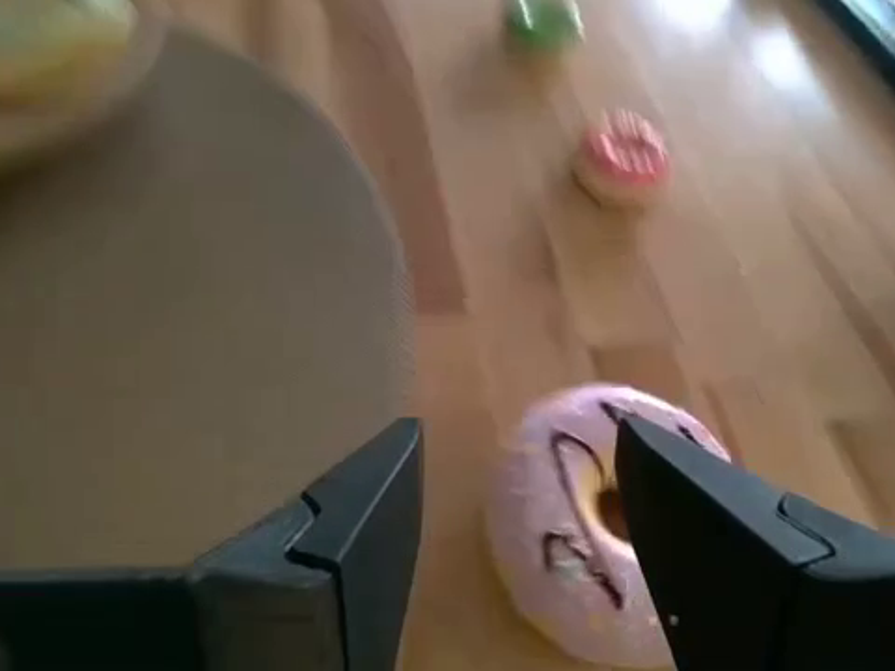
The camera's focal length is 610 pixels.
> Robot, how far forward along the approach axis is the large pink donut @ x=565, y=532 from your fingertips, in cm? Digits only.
4.4
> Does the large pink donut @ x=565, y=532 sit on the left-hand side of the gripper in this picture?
No.
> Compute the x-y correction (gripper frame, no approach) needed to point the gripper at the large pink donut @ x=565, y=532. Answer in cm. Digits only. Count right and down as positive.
[1.6, 5.4]
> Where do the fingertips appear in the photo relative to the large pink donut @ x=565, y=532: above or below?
Above.
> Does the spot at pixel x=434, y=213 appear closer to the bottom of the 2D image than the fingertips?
No.
